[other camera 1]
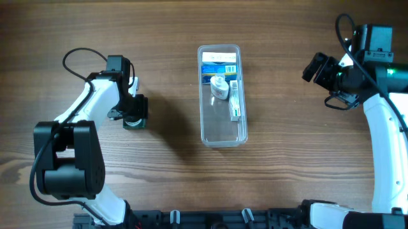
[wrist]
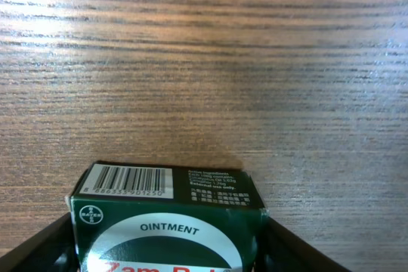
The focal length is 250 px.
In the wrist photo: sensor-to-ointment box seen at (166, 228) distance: 75 mm
